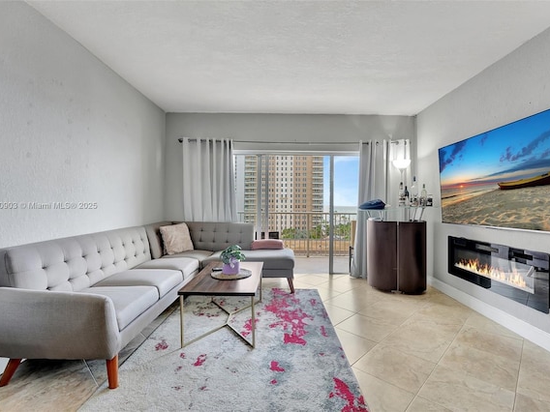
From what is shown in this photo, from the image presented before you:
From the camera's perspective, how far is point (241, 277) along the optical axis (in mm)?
2446

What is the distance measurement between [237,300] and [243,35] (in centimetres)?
278

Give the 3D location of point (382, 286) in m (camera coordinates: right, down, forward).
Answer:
(1.44, 1.08, 3.51)

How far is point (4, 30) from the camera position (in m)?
1.82

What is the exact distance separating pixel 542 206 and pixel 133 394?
3.22 meters

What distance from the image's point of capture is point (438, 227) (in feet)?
11.7

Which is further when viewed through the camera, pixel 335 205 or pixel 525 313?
pixel 335 205

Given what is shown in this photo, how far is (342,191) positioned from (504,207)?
228 centimetres

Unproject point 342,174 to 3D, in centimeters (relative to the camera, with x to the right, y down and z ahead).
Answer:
(113, -53, 442)

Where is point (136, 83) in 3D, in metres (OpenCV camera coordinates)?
(-1.69, -1.49, 3.30)

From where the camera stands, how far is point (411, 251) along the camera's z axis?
11.1 ft

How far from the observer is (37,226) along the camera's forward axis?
2.08m

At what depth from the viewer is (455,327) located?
2.48m

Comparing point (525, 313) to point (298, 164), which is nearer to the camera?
point (525, 313)

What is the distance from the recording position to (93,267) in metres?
2.35

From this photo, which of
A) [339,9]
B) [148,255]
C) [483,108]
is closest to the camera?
[339,9]

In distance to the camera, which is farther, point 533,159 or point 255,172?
point 255,172

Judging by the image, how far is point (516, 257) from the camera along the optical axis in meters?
2.30

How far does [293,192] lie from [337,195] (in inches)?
38.4

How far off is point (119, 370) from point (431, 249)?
384cm

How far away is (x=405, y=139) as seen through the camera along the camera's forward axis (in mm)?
4196

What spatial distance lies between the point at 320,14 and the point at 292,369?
2.59 m

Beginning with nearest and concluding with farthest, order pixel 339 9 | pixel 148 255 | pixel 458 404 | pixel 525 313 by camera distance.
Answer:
pixel 458 404 < pixel 339 9 < pixel 525 313 < pixel 148 255
